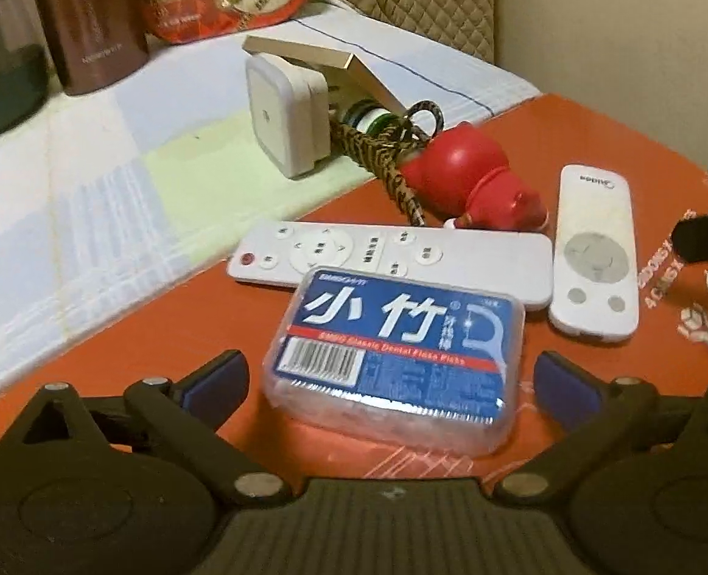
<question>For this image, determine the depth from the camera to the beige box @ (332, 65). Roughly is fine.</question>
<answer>22 cm</answer>
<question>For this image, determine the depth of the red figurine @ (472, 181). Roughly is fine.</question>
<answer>20 cm</answer>
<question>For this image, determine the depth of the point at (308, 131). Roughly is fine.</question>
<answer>24 cm</answer>
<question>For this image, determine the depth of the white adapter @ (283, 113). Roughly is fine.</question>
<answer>23 cm</answer>
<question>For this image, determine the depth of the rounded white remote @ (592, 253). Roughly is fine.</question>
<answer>18 cm</answer>
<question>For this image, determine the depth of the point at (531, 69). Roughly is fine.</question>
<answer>80 cm</answer>
